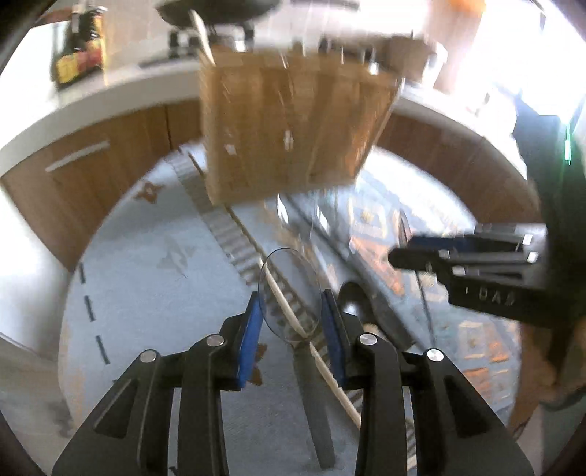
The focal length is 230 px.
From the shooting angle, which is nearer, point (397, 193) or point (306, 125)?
point (306, 125)

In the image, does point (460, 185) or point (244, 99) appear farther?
point (460, 185)

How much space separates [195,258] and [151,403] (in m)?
0.154

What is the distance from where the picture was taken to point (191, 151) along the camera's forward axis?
273 millimetres

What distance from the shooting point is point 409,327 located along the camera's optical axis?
0.610ft

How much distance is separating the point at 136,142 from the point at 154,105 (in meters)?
0.073

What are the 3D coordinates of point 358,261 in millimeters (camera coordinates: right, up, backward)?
(65, -19, -217)

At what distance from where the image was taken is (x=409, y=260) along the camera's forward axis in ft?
0.478

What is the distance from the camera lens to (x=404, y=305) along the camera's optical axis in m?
0.198

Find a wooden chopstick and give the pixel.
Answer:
[326, 370]

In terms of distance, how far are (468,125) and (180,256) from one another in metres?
0.888

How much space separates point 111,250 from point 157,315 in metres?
0.090

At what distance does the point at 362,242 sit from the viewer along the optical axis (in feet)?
0.759

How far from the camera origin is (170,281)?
17.2 centimetres

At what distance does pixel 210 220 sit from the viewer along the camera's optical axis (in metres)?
0.213

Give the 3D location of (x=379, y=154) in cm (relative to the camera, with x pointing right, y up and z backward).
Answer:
(14.9, 15.2, -34.7)

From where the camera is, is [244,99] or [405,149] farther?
[405,149]

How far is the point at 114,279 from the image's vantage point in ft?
0.520
